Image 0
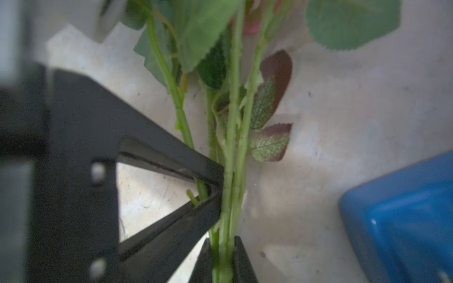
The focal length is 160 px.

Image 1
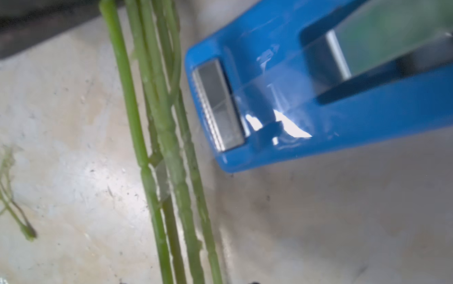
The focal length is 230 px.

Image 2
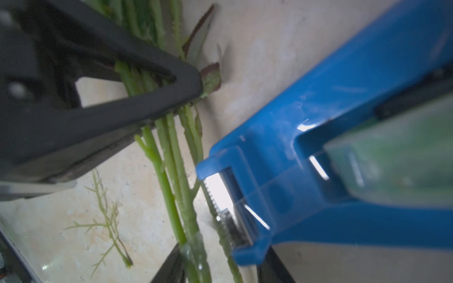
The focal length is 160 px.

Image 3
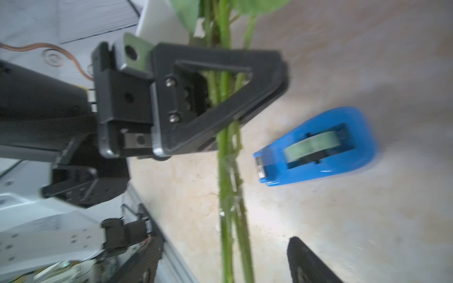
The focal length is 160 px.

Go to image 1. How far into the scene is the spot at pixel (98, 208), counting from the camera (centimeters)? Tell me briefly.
Depth: 12.7 cm.
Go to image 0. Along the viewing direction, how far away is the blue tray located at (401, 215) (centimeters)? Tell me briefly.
About 5.4 cm.
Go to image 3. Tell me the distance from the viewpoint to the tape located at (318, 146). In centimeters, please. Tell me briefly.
14.8 cm from the camera.
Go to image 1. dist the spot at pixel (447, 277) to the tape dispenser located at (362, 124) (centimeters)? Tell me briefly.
That's roughly 9.3 cm.
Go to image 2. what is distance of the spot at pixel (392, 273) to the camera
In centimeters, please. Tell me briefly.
Somewhere near 7.3 cm.
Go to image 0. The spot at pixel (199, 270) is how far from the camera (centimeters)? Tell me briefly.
6.7 cm.
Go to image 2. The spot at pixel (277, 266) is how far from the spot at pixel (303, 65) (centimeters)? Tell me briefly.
8.7 cm
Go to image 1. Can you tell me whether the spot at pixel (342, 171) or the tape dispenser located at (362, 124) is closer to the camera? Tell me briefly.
The tape dispenser located at (362, 124) is nearer the lens.
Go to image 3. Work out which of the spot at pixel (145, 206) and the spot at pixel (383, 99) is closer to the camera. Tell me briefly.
Pretty sure it's the spot at pixel (383, 99).
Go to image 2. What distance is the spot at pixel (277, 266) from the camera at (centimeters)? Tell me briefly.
Maybe 6.9 cm.
